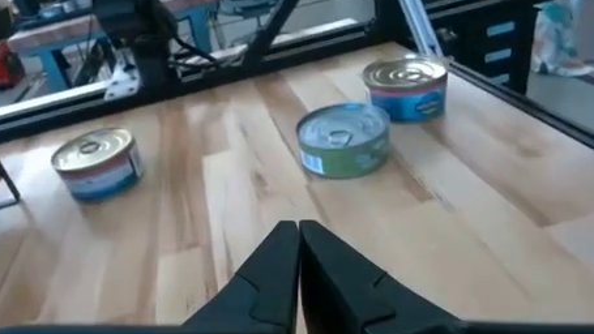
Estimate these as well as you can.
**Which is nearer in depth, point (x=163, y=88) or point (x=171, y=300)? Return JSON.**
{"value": "point (x=171, y=300)"}

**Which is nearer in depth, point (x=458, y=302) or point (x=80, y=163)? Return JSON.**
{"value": "point (x=458, y=302)"}

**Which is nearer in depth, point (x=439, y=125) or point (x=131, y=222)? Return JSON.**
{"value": "point (x=131, y=222)"}

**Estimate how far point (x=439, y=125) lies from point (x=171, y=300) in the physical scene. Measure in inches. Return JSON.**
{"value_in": 11.8}

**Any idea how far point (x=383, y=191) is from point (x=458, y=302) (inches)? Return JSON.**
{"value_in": 4.7}

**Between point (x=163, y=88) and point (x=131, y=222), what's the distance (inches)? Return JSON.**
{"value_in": 11.8}

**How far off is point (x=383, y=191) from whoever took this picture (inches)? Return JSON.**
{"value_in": 14.0}

